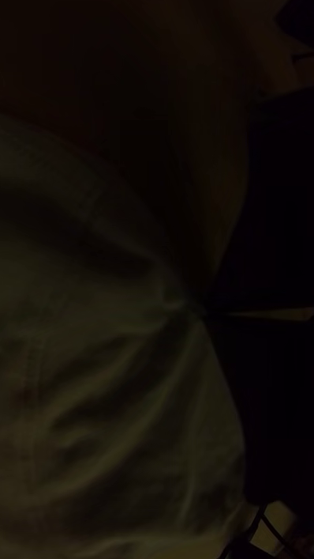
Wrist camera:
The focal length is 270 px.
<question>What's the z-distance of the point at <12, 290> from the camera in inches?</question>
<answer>About 2.6 inches</answer>
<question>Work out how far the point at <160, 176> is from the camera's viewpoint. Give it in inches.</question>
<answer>About 3.9 inches</answer>
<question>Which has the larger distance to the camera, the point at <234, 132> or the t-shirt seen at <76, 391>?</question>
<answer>The point at <234, 132></answer>
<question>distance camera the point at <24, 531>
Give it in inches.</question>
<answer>About 2.3 inches</answer>
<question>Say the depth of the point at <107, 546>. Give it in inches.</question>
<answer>About 3.0 inches</answer>
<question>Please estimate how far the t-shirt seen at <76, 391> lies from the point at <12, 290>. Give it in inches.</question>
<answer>About 1.5 inches</answer>
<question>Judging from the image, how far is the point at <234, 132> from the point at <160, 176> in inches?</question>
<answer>About 2.6 inches</answer>
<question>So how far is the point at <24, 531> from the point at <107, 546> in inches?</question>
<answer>About 1.7 inches</answer>
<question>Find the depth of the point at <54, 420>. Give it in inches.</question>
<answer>About 2.8 inches</answer>
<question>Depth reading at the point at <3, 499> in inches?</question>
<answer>About 2.3 inches</answer>
